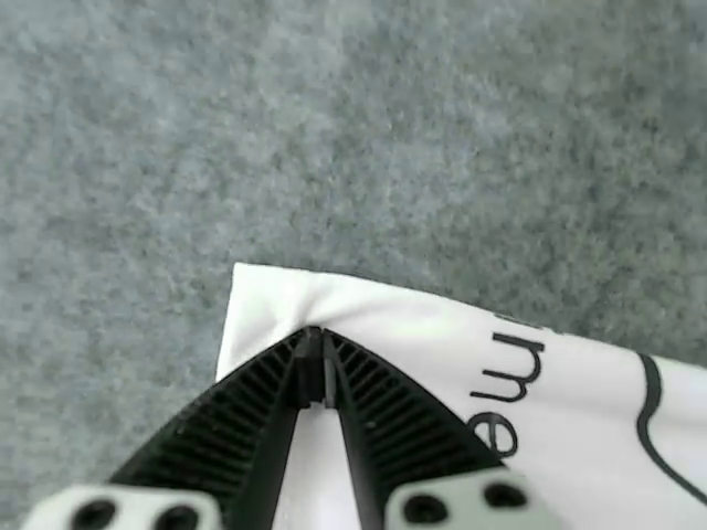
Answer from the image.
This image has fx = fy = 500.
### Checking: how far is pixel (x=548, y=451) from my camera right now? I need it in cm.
Estimated at 12.6 cm.

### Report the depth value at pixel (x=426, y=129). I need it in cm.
Approximately 12.2 cm.

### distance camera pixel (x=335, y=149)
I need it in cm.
The camera is 12.1 cm from pixel (x=335, y=149).

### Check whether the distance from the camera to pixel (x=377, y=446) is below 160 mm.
Yes.

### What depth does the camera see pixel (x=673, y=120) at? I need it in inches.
Estimated at 4.9 in.

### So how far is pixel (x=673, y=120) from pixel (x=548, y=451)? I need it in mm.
The distance is about 87 mm.

